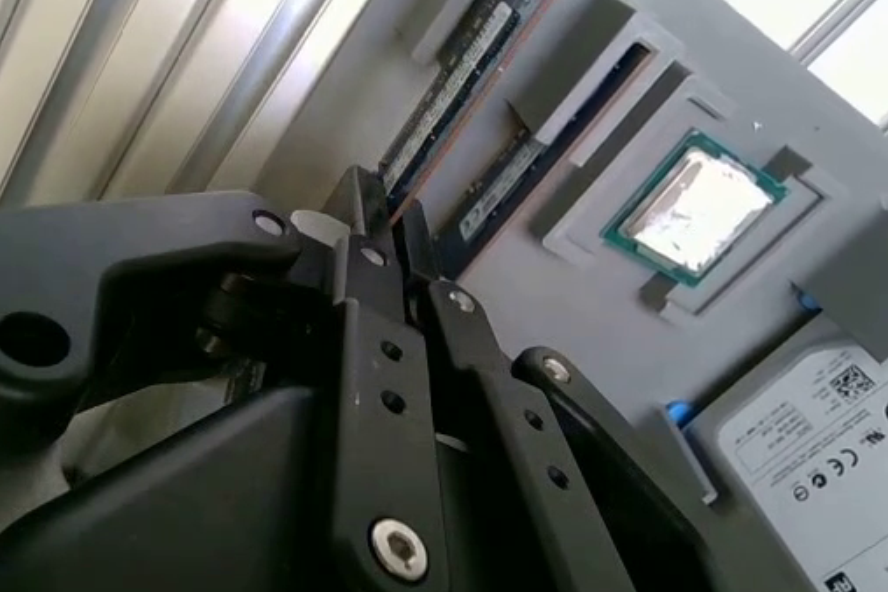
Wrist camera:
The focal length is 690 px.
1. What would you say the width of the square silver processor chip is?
3.2cm.
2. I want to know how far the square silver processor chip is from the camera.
18.6cm.
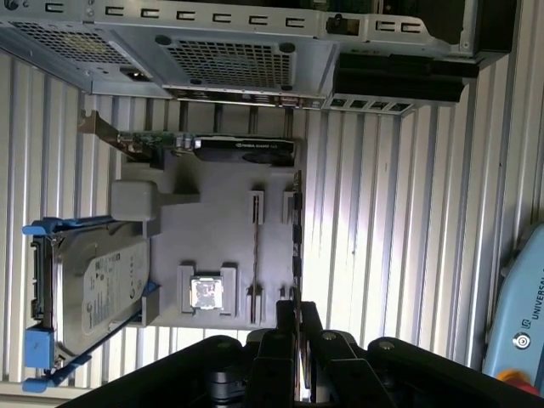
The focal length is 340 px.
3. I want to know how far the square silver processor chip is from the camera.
36.6cm.
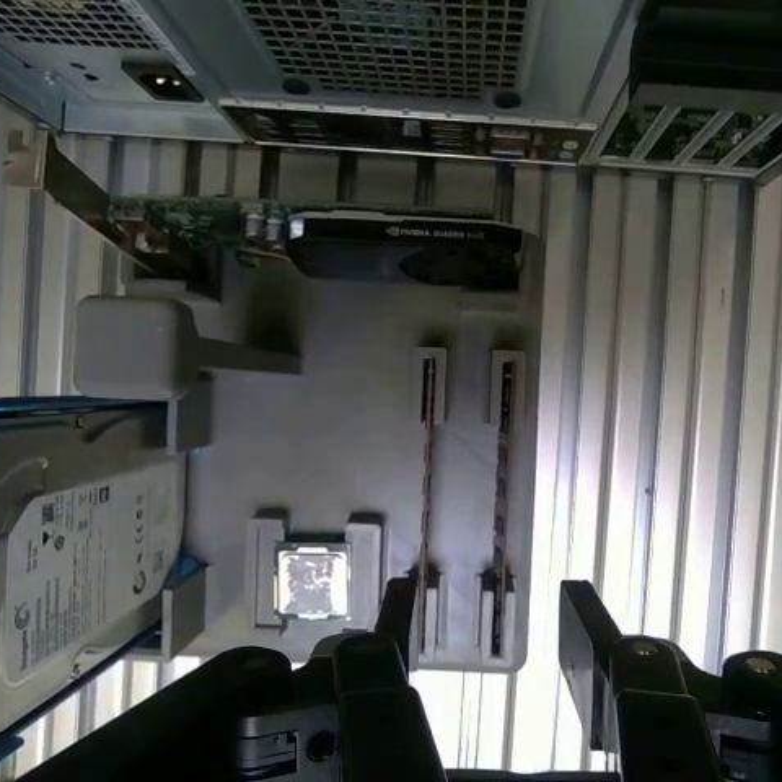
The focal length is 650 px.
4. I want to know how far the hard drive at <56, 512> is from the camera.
21.9cm.
